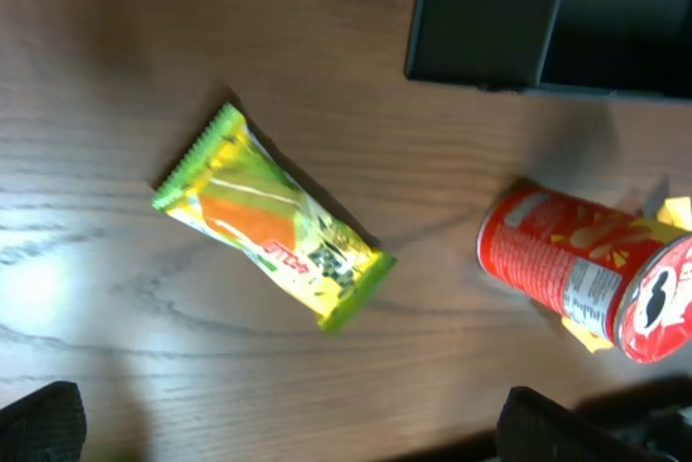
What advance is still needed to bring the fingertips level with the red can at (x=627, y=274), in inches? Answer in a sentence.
Moving straight along its axis, the tool tip reaches the level of the red can at (x=627, y=274) after 4.4 in.
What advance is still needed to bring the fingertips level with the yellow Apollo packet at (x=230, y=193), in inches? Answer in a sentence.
Moving straight along its axis, the tool tip reaches the level of the yellow Apollo packet at (x=230, y=193) after 4.9 in.
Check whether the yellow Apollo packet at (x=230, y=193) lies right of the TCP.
No
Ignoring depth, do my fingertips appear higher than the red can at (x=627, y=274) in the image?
No.
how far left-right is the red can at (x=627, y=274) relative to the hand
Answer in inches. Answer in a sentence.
In the left-right direction, the red can at (x=627, y=274) is displaced from the claw by 6.3 in to the right.
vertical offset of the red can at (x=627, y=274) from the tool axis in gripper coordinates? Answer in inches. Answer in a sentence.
The up/down move of the end effector in its own frame that lines it up with the red can at (x=627, y=274) is 1.2 in down.
